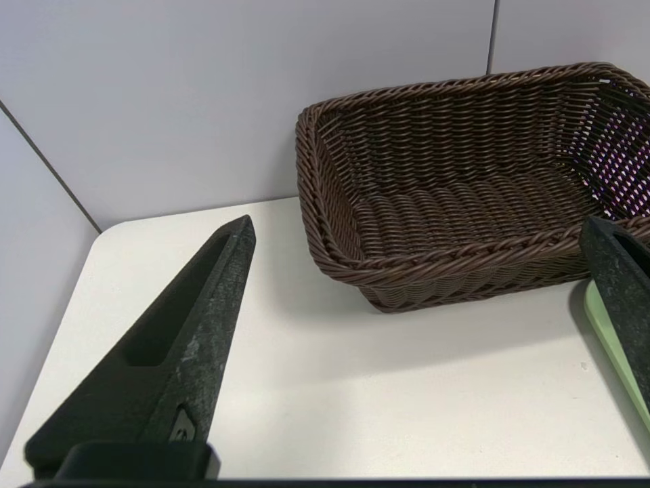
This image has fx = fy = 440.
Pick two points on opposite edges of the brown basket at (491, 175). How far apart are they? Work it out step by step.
Real size: about 19.1 cm
Edges: (504, 73), (539, 287)
Apparent size = sqrt((539 - 504)^2 + (287 - 73)^2) = 217 px
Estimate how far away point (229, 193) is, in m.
0.443
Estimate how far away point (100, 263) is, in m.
0.413
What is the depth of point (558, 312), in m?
0.345
